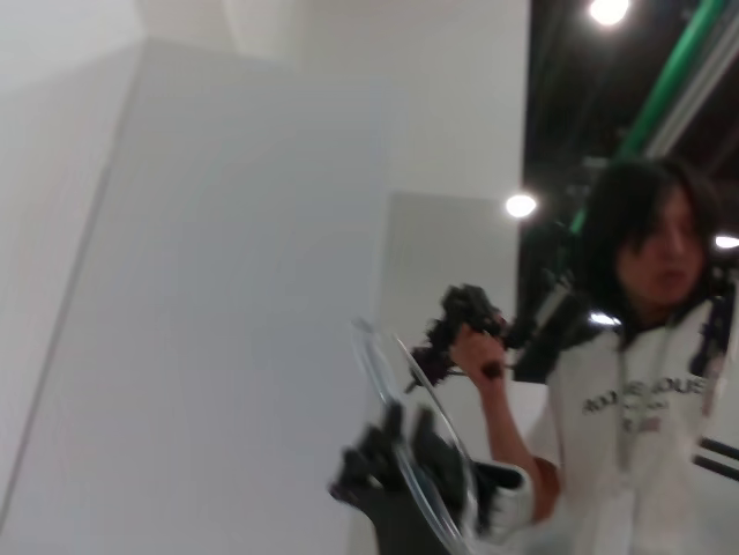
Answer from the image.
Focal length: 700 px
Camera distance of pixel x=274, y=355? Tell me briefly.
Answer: Somewhere near 88.2 centimetres.
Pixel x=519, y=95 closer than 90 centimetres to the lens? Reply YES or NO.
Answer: NO
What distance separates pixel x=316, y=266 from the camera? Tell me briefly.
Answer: Its depth is about 93.4 centimetres.
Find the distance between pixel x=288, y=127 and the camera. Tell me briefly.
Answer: About 102.0 centimetres.
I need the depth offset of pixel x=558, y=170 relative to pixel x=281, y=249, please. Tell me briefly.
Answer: Around 371.9 centimetres deeper.
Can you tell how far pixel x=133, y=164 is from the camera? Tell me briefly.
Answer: 97.5 centimetres or so.
